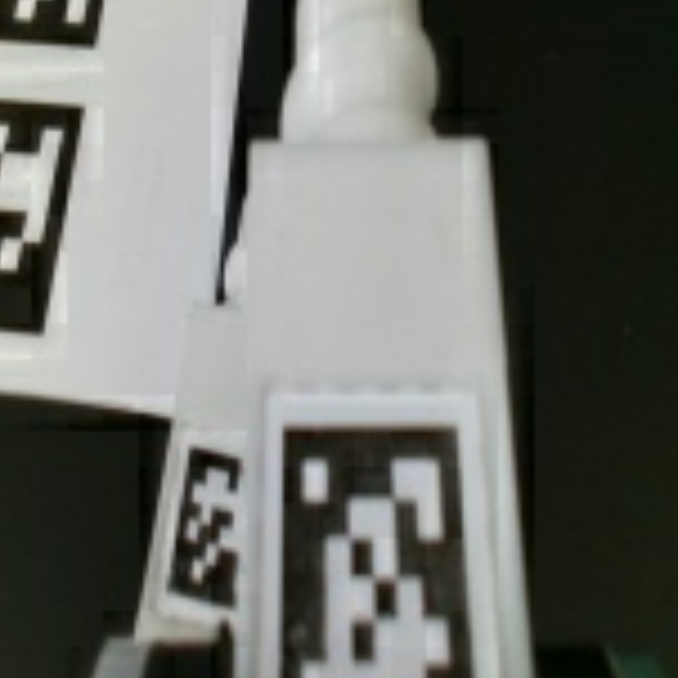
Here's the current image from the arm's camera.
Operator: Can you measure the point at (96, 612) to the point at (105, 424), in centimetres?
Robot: about 2.9 centimetres
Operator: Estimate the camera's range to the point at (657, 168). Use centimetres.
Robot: about 21.0 centimetres
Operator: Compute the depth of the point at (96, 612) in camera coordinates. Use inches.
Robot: about 7.1 inches
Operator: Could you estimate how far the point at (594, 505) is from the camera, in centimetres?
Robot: about 18.3 centimetres
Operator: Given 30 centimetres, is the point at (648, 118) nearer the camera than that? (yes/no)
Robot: yes
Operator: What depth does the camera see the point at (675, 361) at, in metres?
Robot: about 0.193 metres
